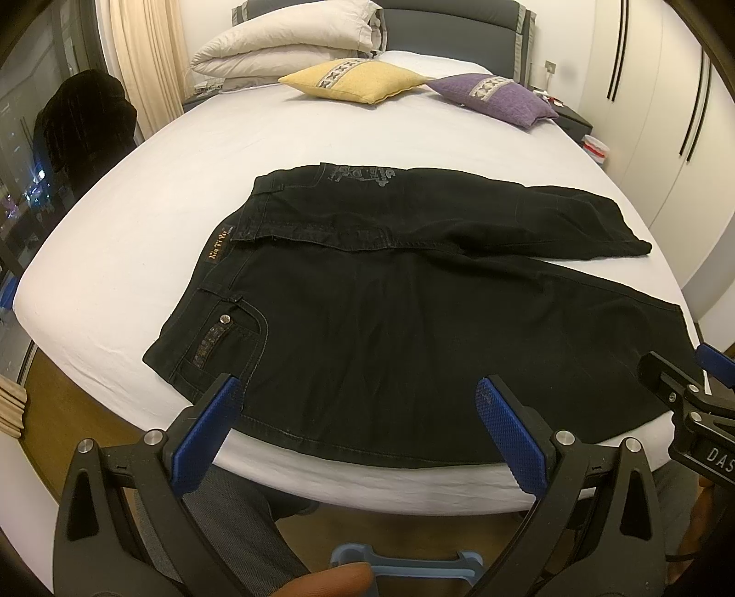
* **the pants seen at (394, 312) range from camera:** 9.7 inches
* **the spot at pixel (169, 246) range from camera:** 14.3 inches
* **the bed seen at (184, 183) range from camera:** 19.1 inches
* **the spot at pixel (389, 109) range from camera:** 28.6 inches
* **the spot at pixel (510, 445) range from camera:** 3.0 inches
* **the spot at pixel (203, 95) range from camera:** 58.9 inches
